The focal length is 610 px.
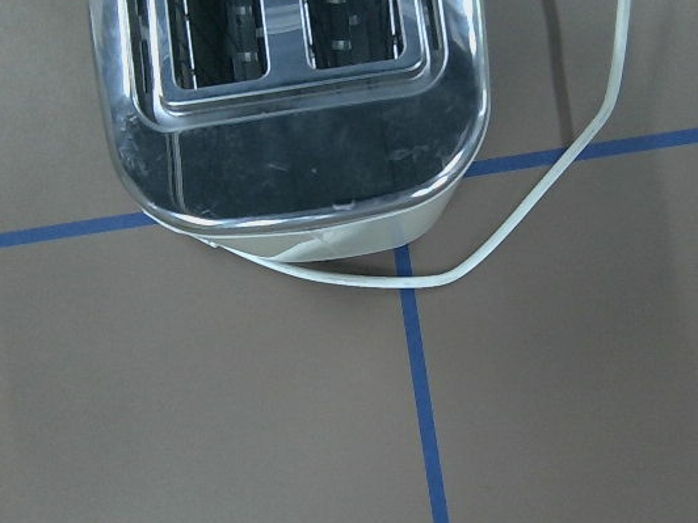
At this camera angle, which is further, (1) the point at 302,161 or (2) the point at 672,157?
(2) the point at 672,157

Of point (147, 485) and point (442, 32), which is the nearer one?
point (442, 32)

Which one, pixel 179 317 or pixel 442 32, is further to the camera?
pixel 179 317

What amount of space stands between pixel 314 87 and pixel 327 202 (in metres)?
0.052

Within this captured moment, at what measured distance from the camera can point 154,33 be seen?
10.56 inches

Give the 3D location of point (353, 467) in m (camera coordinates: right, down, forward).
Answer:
(0.003, 0.134, 0.396)

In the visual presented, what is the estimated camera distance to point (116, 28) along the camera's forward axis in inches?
10.35

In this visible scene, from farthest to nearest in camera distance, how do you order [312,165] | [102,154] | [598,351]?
[102,154], [598,351], [312,165]

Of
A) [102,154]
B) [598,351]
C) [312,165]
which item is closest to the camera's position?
[312,165]

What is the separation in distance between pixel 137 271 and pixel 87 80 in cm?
14.1

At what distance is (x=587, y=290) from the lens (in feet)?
1.305

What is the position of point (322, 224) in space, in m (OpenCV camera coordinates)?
(-0.011, -0.015, 0.246)

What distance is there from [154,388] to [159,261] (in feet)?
0.279

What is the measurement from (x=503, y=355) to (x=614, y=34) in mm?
233

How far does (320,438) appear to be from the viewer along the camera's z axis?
399mm

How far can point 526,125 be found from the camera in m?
0.410

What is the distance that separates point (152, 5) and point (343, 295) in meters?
0.209

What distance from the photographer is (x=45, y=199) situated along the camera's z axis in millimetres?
425

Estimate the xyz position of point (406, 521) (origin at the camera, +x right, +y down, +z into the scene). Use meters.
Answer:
(0.037, 0.167, 0.391)

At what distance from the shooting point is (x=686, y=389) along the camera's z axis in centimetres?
38.8

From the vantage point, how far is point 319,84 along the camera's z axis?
10.05 inches

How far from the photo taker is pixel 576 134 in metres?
0.408

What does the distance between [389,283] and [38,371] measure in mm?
243
